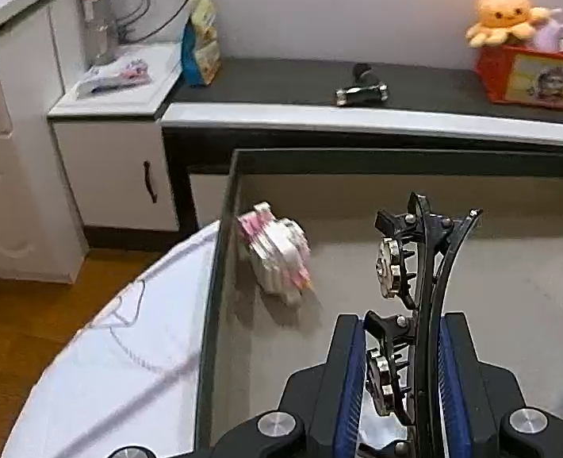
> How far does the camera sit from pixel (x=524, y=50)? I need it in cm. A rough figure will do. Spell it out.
One hundred two centimetres
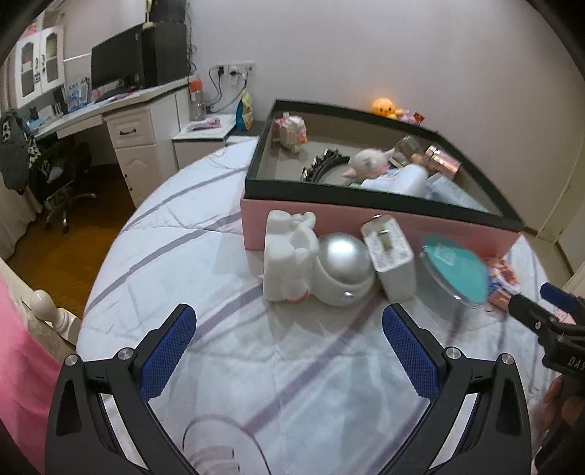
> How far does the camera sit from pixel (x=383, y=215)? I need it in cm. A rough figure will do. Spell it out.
Fourteen centimetres
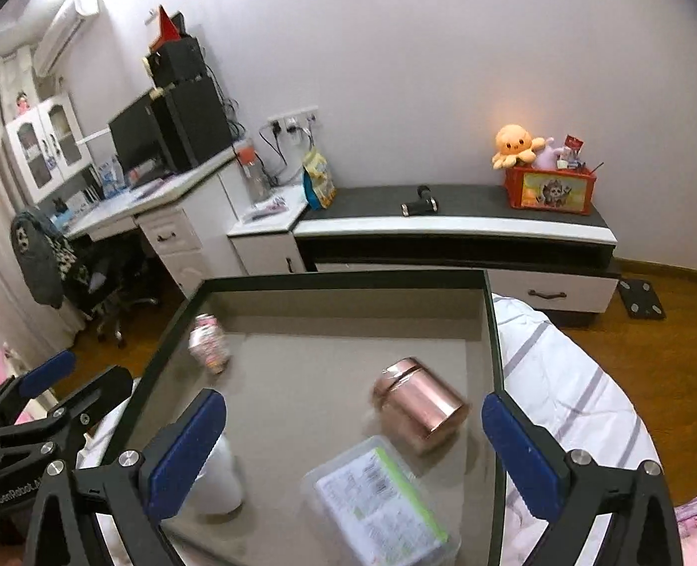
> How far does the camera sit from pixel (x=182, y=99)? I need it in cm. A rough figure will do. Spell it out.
Ninety-three centimetres
